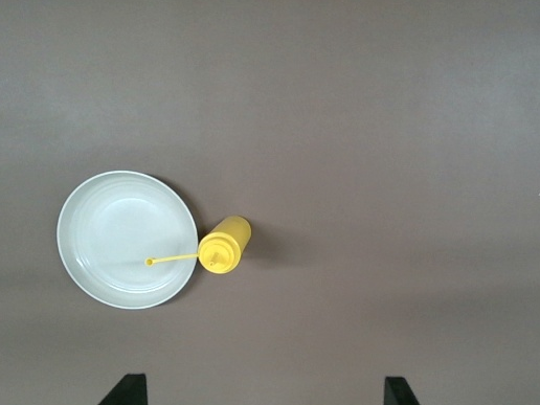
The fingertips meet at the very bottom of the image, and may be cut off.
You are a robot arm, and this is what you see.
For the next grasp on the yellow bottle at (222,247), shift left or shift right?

left

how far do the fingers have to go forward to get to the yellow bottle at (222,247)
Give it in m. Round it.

0.28m

